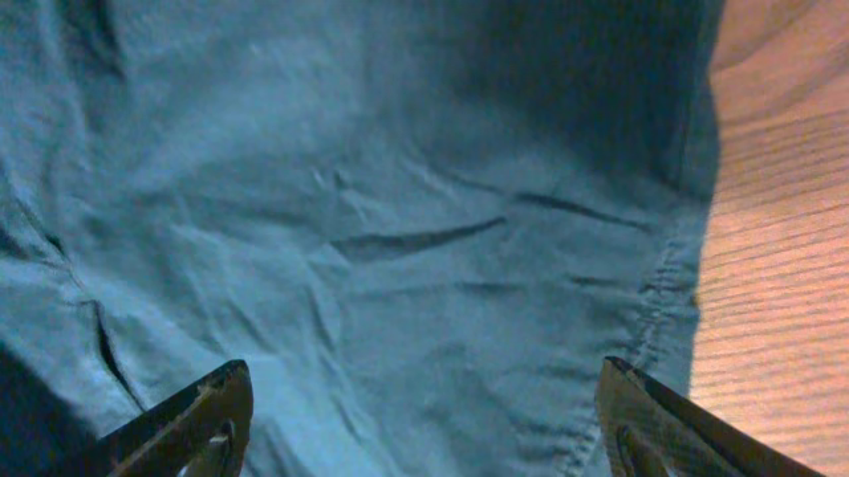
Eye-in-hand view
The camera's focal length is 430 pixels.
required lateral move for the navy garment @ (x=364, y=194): Left
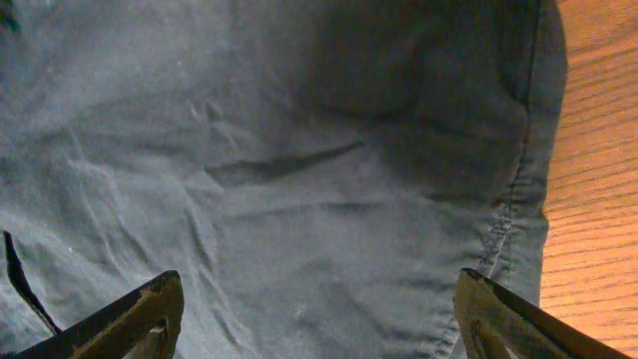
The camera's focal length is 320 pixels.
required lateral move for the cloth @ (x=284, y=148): Left
